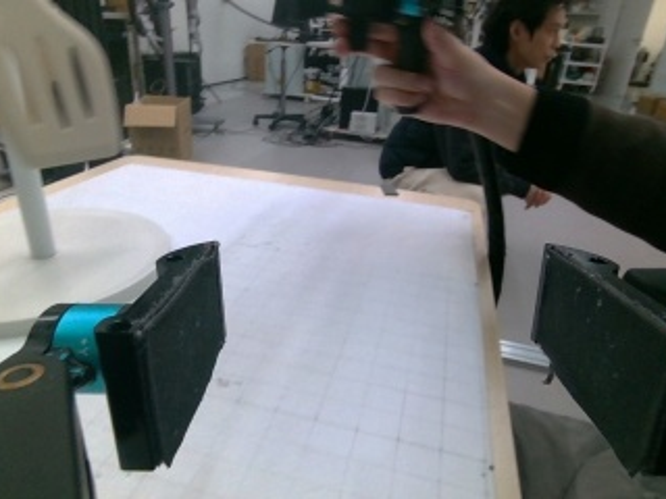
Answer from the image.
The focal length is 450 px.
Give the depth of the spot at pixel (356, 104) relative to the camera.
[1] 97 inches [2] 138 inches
2
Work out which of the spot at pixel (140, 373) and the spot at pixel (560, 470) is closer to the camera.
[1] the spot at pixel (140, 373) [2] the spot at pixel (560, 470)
1
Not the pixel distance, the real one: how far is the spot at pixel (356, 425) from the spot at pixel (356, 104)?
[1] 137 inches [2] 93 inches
1
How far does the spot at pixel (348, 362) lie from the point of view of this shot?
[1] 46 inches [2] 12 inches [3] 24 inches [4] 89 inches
2
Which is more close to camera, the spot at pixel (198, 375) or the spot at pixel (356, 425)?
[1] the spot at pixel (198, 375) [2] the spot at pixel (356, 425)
1
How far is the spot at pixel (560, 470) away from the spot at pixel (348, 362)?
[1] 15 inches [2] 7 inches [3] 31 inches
2
